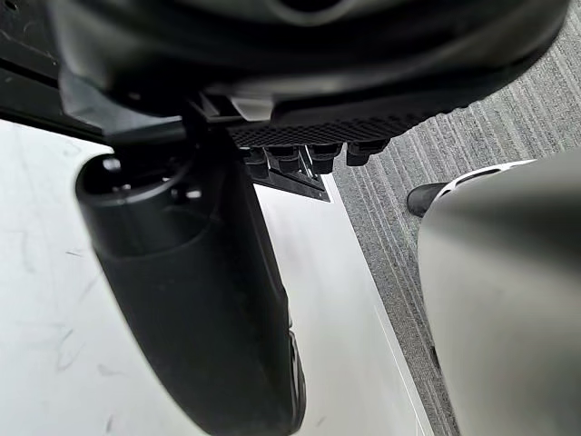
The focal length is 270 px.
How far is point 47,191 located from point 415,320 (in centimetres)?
62.1

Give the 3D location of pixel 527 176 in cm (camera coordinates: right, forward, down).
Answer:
(10.0, 11.7, -1.9)

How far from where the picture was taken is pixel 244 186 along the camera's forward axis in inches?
2.55

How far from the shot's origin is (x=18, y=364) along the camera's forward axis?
8.4 centimetres

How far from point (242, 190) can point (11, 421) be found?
9.9cm

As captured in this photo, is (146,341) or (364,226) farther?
(364,226)

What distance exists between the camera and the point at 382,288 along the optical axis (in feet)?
1.963

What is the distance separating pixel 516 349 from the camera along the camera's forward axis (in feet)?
0.438

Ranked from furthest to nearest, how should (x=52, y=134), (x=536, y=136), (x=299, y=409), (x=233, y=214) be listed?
(x=536, y=136)
(x=52, y=134)
(x=299, y=409)
(x=233, y=214)

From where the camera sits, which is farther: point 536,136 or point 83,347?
point 536,136

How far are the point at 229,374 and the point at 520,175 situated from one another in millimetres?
139

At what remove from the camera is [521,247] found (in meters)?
0.129

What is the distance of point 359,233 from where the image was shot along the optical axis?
619 millimetres

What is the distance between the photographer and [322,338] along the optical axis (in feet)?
0.983

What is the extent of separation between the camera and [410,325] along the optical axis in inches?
22.65

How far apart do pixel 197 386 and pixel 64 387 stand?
0.063 meters

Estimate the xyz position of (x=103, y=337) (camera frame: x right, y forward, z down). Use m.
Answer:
(-0.076, 0.109, 0.046)

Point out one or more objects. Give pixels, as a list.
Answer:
- white panel (345, 345)
